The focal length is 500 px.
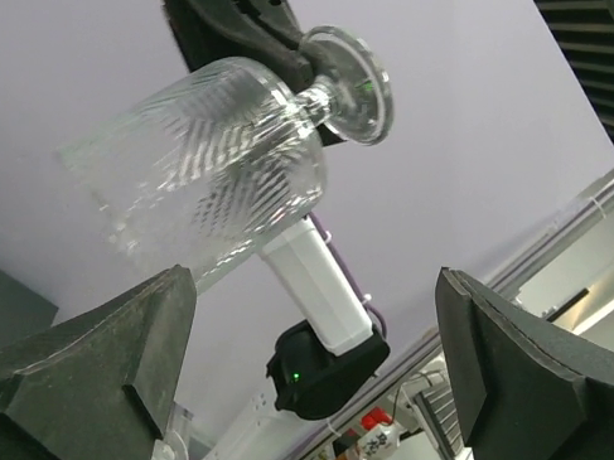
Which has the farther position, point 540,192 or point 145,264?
point 540,192

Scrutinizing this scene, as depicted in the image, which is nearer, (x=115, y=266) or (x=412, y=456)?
(x=115, y=266)

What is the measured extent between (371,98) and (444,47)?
0.62 meters

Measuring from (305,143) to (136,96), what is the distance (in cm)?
63.6

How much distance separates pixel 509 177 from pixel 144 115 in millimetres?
794

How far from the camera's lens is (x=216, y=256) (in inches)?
6.76

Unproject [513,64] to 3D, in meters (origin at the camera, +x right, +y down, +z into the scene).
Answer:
(0.332, -0.265, 0.765)

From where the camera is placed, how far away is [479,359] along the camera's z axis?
0.11 meters

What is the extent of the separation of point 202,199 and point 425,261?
0.77 metres

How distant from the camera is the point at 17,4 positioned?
2.224 feet

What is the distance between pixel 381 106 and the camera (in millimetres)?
198

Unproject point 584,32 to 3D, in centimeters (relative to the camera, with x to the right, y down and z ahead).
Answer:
(158.9, -113.4, 269.1)

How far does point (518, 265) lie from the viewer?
900mm

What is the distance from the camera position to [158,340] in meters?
0.12

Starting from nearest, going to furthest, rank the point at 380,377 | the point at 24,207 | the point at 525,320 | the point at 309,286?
the point at 525,320, the point at 309,286, the point at 24,207, the point at 380,377

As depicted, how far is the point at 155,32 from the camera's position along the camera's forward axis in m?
0.70

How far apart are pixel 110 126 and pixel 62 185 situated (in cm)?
68.7

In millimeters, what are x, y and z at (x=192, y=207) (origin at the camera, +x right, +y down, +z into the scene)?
(-37, -7, 162)

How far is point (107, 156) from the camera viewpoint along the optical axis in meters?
0.16

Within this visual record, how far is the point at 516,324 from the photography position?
0.10m

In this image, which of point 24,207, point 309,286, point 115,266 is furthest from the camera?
point 115,266

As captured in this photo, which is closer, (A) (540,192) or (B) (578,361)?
(B) (578,361)

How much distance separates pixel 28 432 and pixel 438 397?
0.96 m
